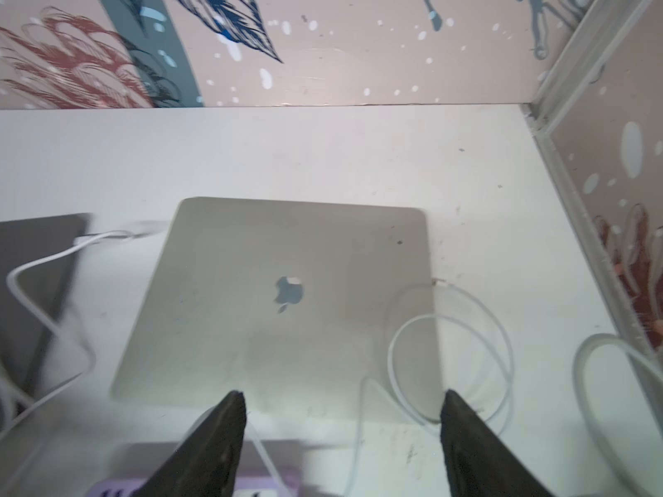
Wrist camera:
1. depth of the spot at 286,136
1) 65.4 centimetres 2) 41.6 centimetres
2
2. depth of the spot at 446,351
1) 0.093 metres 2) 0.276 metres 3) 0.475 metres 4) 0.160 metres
2
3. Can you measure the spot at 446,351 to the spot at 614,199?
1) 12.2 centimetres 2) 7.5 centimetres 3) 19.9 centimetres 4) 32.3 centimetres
4
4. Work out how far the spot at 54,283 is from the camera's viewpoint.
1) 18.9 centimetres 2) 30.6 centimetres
2
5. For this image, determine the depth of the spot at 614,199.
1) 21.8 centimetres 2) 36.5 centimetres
2
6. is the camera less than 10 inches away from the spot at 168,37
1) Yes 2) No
2
